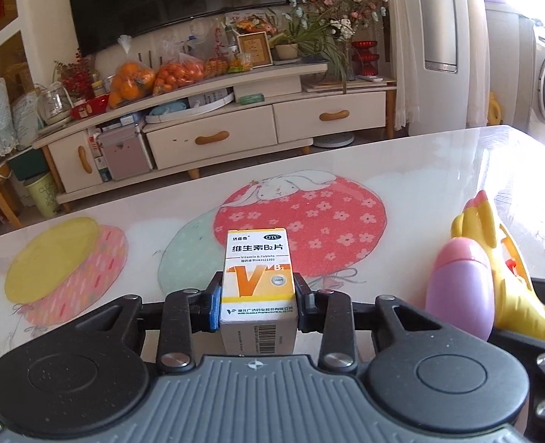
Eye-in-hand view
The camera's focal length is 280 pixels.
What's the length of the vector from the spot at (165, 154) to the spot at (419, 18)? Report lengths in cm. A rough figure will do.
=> 125 centimetres
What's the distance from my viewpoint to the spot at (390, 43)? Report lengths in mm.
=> 1057 millimetres
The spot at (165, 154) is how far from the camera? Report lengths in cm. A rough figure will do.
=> 105 centimetres
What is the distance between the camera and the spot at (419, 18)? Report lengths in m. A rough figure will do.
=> 0.82 metres
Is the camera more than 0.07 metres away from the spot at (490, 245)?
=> yes
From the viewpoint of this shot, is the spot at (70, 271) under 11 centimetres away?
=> no
